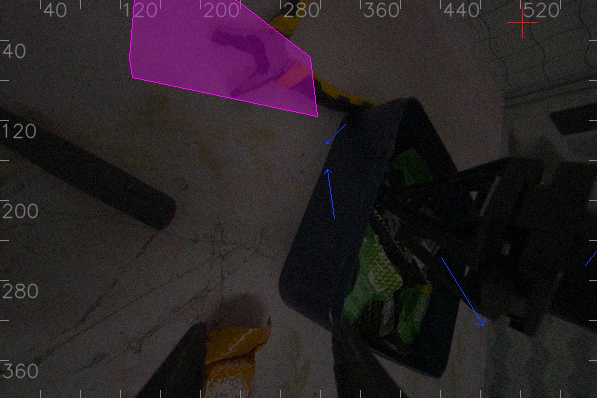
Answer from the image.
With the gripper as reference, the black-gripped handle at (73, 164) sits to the left.
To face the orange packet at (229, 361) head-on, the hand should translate 25 millimetres to the left and 59 millimetres down.
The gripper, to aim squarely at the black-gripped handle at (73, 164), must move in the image up.
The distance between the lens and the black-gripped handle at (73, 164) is 107 millimetres.
